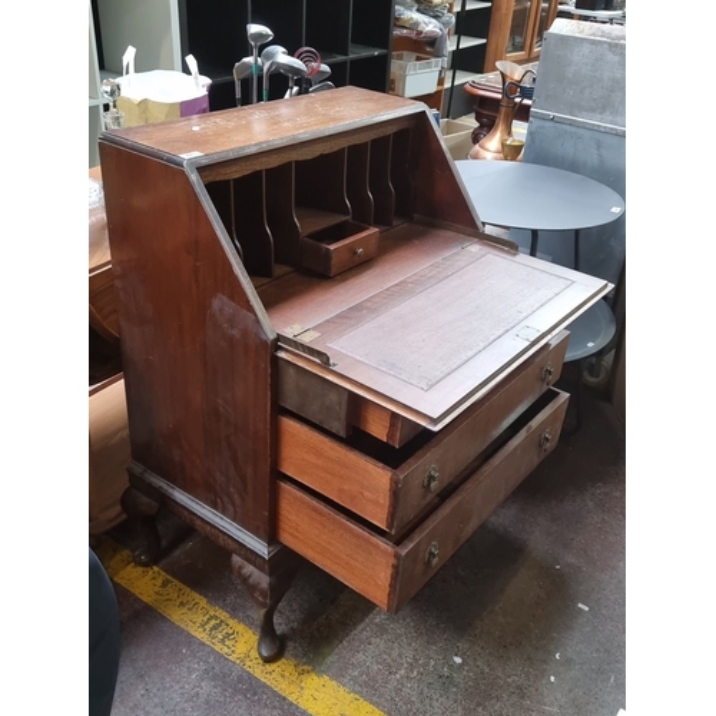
Quick question, how long is the copper vessel in m? Round it. Answer: 0.4 m
Work out how far the bureau foot near x=267, y=597 is from the camera's viewpoint. [m] Round it. Answer: 2.6 m
Which would the camera see as farther away: the antique mahogany bureau or the golf club near x=255, y=42? Answer: the golf club
how far away is the antique mahogany bureau near x=324, y=341 from the golf club near x=255, y=42
[m] Round it. Answer: 1.0 m
Camera distance of the copper vessel in m? Round it. Answer: 4.2 m
